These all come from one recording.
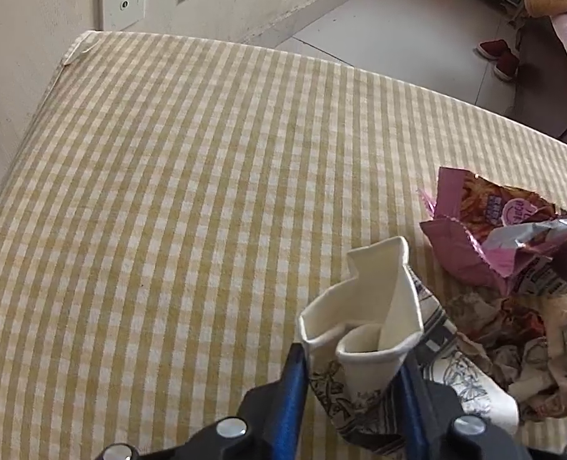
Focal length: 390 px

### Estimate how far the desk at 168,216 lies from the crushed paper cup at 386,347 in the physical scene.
The real-world distance between the crushed paper cup at 386,347 and the desk at 168,216 is approximately 0.126 metres.

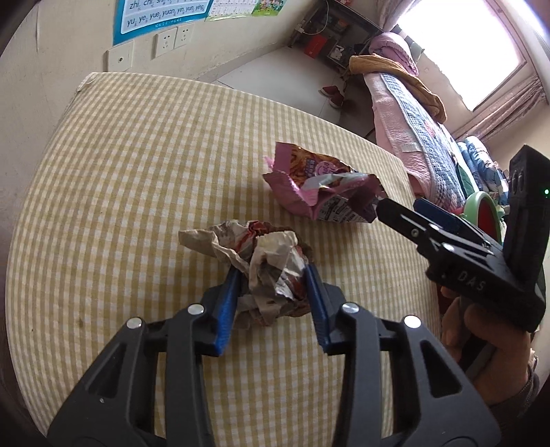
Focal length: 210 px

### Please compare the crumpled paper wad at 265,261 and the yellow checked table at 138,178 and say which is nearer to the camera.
From the camera's viewpoint, the closer of the crumpled paper wad at 265,261 and the yellow checked table at 138,178 is the crumpled paper wad.

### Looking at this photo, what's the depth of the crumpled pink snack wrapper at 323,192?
Seen from the camera, the crumpled pink snack wrapper at 323,192 lies at a depth of 0.135 metres.

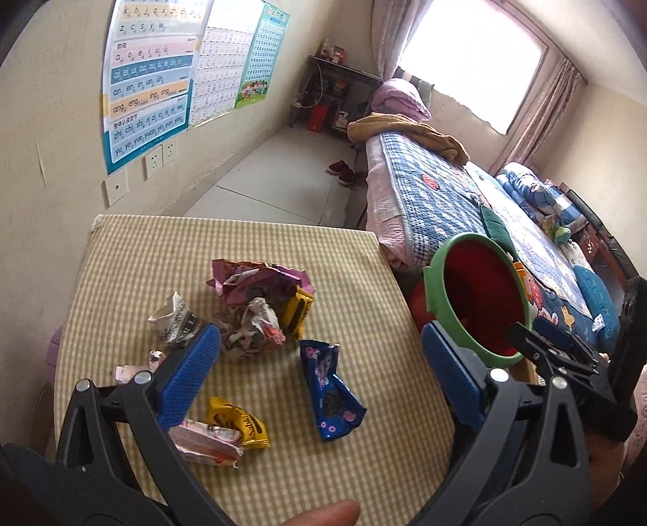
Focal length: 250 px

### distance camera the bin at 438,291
The bin at 438,291 lies at roughly 0.330 metres from the camera.

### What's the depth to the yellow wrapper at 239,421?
Measured from the camera, the yellow wrapper at 239,421 is 0.192 metres away.

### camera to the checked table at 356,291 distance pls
From the look of it, the checked table at 356,291 is 0.402 metres from the camera.

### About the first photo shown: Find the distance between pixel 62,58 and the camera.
From where the picture was taken, pixel 62,58 is about 0.233 metres away.

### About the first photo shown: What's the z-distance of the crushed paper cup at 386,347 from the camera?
The crushed paper cup at 386,347 lies at roughly 0.100 metres from the camera.

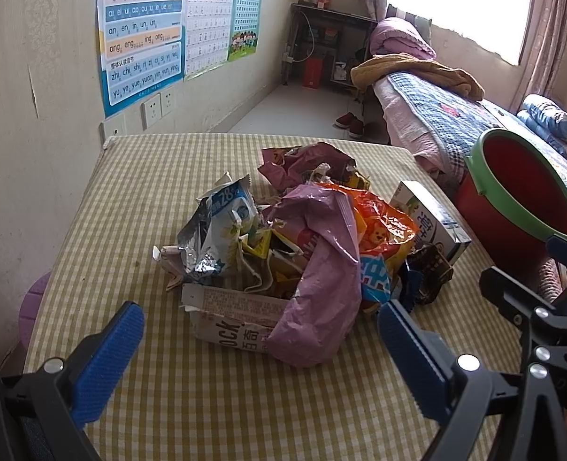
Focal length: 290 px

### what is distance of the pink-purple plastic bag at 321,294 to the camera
In this image, the depth of the pink-purple plastic bag at 321,294 is roughly 0.188 metres.

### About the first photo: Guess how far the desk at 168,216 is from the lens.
From the look of it, the desk at 168,216 is 0.184 metres from the camera.

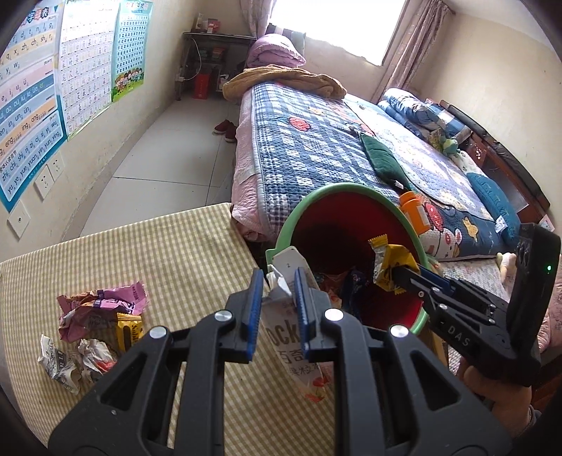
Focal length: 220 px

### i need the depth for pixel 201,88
Pixel 201,88 has a depth from the camera of 1.813 metres.

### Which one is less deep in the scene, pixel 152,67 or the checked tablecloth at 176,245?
Of the two, pixel 152,67 and the checked tablecloth at 176,245, the one nearest the camera is the checked tablecloth at 176,245.

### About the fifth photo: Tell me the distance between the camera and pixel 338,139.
The camera's distance to pixel 338,139 comes out to 0.716 metres.

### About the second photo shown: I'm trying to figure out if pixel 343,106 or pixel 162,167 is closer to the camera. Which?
Comparing pixel 343,106 with pixel 162,167, the nearer to the camera is pixel 162,167.

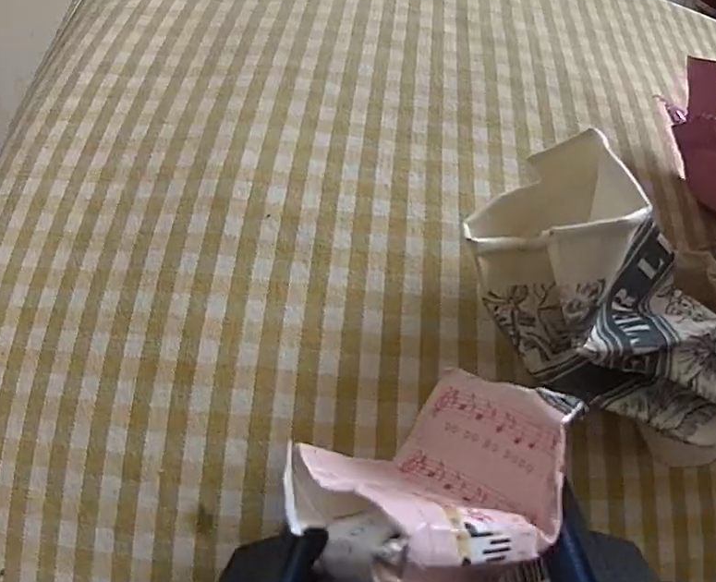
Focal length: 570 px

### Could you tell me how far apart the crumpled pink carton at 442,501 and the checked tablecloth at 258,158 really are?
Measured in 3D, the distance from the crumpled pink carton at 442,501 to the checked tablecloth at 258,158 is 0.116 metres.

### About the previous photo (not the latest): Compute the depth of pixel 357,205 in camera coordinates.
The range from the camera to pixel 357,205 is 0.341 metres.

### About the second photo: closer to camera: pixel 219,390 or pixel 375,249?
Between pixel 375,249 and pixel 219,390, the nearer to the camera turns out to be pixel 219,390.

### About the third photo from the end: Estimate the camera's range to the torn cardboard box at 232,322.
Relative to the camera, the torn cardboard box at 232,322 sits at a depth of 0.192 metres.

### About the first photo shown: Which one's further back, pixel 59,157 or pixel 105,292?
Between pixel 59,157 and pixel 105,292, the more distant from the lens is pixel 59,157.

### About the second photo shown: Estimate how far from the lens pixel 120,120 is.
The distance from the camera to pixel 120,120 is 0.154 metres.

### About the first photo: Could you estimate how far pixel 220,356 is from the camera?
The camera sees pixel 220,356 at a depth of 0.155 metres.

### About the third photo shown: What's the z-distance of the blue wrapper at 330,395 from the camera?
The scene depth at the blue wrapper at 330,395 is 0.265 metres.

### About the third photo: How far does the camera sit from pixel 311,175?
The z-distance from the camera to pixel 311,175 is 1.579 metres.

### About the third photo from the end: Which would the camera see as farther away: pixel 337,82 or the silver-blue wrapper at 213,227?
When pixel 337,82 and the silver-blue wrapper at 213,227 are compared by camera distance, the farther is pixel 337,82.

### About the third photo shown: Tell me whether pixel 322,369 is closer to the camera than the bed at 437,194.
Yes

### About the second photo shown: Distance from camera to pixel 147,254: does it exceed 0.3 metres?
No

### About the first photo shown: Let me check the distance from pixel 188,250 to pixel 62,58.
Pixel 188,250 and pixel 62,58 are 0.193 metres apart.

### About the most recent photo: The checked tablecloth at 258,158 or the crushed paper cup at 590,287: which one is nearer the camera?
In the comparison between the checked tablecloth at 258,158 and the crushed paper cup at 590,287, the closer to the camera is the crushed paper cup.

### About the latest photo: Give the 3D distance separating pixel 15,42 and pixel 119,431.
The real-world distance between pixel 15,42 and pixel 119,431 is approximately 0.449 metres.

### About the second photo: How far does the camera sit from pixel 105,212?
The range from the camera to pixel 105,212 is 0.123 metres.

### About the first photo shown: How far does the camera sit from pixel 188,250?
The camera sees pixel 188,250 at a depth of 0.177 metres.

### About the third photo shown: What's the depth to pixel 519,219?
The scene depth at pixel 519,219 is 1.158 metres.

